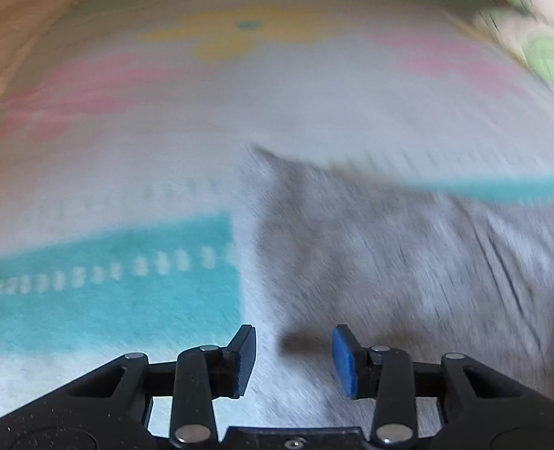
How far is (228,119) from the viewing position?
36.0cm

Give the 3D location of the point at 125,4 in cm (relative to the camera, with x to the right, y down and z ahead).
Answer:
(-40.8, -59.7, 71.3)

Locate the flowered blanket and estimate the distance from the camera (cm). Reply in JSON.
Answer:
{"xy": [153, 137], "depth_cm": 33.4}

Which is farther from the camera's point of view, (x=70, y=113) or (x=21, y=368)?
(x=70, y=113)

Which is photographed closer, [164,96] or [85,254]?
[85,254]

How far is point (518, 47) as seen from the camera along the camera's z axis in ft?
1.720

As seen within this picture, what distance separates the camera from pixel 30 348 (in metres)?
0.189

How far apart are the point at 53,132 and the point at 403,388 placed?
48.0 cm

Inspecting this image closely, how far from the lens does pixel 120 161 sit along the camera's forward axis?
1.005ft

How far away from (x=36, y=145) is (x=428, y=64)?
1.924 ft

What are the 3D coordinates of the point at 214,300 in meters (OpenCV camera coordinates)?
(-0.042, 0.050, 0.222)

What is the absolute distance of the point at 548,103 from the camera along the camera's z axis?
0.440m

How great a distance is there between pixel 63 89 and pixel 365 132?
473 millimetres

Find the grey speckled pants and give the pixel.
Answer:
(420, 270)

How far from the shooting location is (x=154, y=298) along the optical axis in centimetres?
22.2

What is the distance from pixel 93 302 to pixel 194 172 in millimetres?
141

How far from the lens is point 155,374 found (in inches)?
3.42

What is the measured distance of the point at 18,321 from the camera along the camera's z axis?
0.202 metres

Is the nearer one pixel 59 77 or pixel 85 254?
pixel 85 254
